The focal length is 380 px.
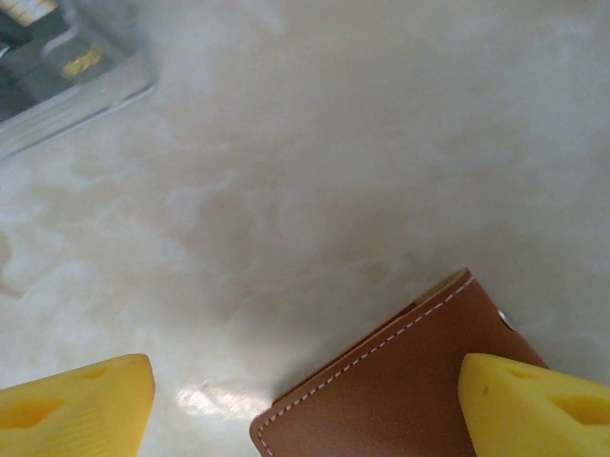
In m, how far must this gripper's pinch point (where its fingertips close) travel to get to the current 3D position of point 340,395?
0.018

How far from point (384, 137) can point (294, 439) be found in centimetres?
9.2

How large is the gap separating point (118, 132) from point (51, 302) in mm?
68

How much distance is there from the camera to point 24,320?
141 mm

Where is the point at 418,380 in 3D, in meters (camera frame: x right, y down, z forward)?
(0.030, 0.039, 0.099)

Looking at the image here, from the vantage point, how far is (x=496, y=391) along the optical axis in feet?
0.252

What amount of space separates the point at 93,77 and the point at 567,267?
0.509 ft

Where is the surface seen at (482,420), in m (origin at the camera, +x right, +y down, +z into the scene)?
(0.039, 0.042, 0.083)

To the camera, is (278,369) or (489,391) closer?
(489,391)

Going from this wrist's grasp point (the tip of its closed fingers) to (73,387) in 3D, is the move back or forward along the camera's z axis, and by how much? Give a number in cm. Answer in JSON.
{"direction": "back", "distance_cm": 2.1}

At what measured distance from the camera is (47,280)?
0.138 meters

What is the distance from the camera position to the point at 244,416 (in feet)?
0.403

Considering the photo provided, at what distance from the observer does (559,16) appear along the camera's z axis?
0.097 meters

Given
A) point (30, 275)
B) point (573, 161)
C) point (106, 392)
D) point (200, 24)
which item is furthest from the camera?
point (30, 275)

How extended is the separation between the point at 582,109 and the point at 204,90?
0.355 ft

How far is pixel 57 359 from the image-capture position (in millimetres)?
139

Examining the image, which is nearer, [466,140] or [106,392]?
[106,392]

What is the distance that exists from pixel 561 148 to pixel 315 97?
0.069 m

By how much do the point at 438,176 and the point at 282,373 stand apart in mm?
77

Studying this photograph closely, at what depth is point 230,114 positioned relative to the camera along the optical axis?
118mm

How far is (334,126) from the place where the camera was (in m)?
0.111

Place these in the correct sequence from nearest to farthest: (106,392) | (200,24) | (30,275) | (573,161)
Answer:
1. (106,392)
2. (573,161)
3. (200,24)
4. (30,275)

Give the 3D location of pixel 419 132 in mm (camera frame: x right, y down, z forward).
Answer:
(33, -28, 106)

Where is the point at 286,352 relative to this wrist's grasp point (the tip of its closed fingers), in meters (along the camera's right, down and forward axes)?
(-0.007, 0.003, 0.025)

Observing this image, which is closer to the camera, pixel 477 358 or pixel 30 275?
pixel 477 358

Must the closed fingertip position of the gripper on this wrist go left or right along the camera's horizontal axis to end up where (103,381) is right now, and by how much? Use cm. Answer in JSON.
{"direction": "left", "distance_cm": 4.1}

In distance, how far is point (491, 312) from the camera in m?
0.095
